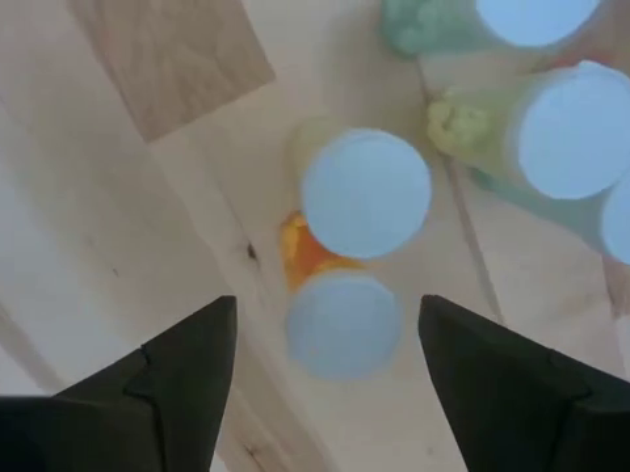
- Report the depth value at the bottles @ (365, 193). In centimetres, please.
- Looking through the camera, the bottles @ (365, 193) is about 8.6 centimetres away.
- From where the camera stands, is the point at (164, 129) or the point at (444, 306) closer?
- Of the two, the point at (164, 129) and the point at (444, 306), the one nearest the camera is the point at (444, 306).
- From this vantage point, how far off is the point at (280, 171), in centimetres?
- The z-distance from the camera to the point at (280, 171) is 14.4 centimetres.
